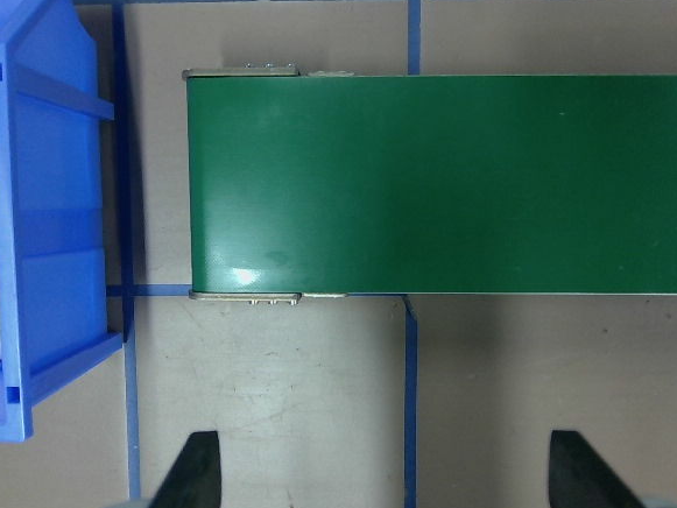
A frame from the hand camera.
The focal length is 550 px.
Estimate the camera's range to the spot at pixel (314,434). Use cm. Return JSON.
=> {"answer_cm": 48.1}
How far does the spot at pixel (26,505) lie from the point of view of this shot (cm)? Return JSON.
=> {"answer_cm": 50.6}
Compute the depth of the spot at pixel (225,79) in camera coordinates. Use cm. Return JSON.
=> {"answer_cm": 38.5}
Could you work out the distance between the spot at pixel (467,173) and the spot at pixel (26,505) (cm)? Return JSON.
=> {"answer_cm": 48.9}
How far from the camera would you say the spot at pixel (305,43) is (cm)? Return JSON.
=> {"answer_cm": 44.4}
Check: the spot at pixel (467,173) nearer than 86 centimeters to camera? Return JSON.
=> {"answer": true}
